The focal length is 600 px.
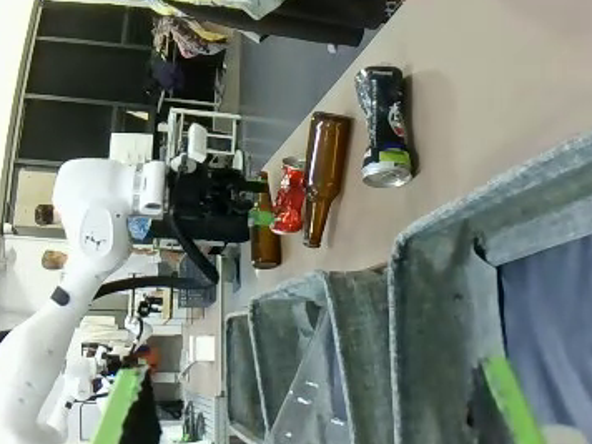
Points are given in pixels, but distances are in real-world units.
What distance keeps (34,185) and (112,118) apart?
3.209 feet

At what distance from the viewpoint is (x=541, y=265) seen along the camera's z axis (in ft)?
1.382

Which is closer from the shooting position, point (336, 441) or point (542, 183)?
point (542, 183)

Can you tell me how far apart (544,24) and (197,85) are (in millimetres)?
5172

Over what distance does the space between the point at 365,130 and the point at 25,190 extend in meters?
5.172

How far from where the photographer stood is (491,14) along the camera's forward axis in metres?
0.497

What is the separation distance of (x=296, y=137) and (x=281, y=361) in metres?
0.425

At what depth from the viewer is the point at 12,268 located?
5.198 metres

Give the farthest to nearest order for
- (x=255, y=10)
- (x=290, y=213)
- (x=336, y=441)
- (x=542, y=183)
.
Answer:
1. (x=255, y=10)
2. (x=290, y=213)
3. (x=336, y=441)
4. (x=542, y=183)

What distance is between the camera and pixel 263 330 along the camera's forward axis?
81.5cm

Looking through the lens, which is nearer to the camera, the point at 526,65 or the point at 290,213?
the point at 526,65

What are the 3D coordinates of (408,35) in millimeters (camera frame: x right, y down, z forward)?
(129, -214, 660)

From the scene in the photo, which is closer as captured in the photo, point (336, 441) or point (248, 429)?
point (336, 441)

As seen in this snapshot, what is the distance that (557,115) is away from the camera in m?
0.414

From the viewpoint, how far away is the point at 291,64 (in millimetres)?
4058

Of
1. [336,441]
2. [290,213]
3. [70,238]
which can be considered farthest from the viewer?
[290,213]

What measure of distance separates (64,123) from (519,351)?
5.559 meters

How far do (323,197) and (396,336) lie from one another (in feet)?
1.295

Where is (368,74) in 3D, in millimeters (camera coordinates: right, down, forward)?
(79, -161, 638)

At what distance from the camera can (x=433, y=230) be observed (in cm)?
45.8

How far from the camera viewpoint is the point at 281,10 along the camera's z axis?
4.409 ft

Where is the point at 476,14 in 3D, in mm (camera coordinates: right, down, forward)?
(169, -194, 521)

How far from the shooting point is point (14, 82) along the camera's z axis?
16.540ft
